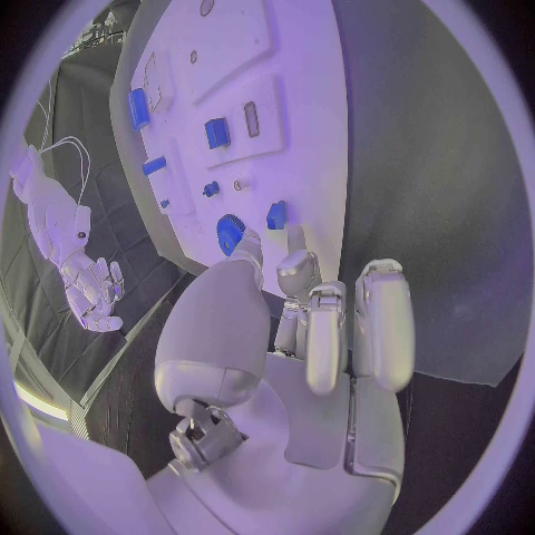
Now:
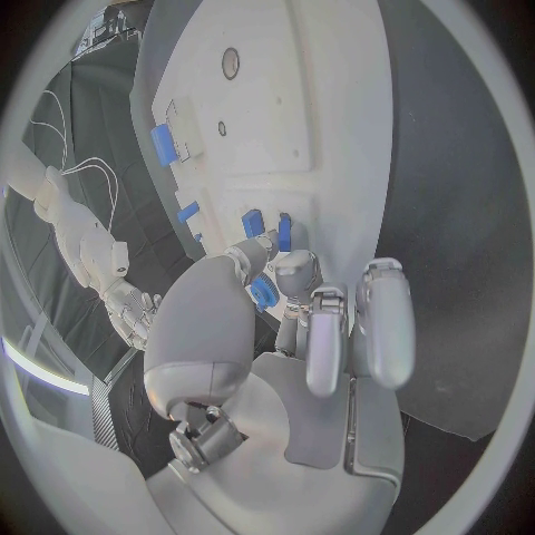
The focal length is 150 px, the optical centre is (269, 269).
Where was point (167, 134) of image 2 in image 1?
[142, 97]
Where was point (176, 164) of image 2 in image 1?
[147, 129]
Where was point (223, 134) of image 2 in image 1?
[194, 61]
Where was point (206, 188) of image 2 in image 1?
[174, 138]
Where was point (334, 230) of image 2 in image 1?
[302, 103]
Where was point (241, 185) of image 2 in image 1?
[208, 108]
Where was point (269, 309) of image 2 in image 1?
hidden
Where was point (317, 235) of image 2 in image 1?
[285, 119]
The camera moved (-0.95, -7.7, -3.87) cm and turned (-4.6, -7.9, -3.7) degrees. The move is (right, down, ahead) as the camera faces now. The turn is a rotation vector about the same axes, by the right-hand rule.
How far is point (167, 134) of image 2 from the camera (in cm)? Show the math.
Match in image 1: (142, 97)
Lens distortion: too large to triangulate
Estimated depth ≈ 18.2 cm
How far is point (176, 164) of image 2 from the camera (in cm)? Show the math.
Match in image 1: (147, 129)
Lens distortion: too large to triangulate
Estimated depth ≈ 23.8 cm
